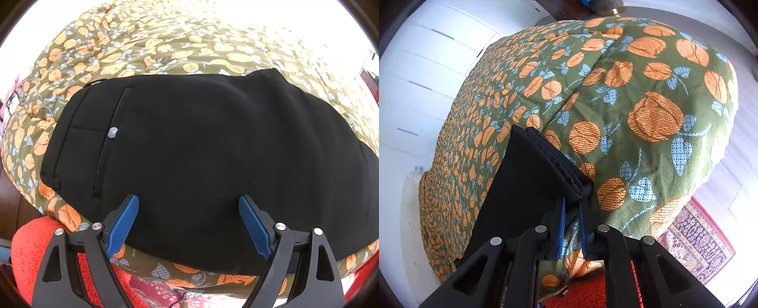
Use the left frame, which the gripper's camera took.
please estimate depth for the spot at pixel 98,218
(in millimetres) 107 millimetres
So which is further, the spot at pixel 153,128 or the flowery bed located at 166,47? the flowery bed located at 166,47
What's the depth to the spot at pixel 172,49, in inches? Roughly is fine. 10 inches
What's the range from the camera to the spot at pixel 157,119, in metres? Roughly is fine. 0.13 metres
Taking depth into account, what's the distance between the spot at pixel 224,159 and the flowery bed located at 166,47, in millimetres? 302 millimetres
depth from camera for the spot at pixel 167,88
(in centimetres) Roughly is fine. 14 centimetres
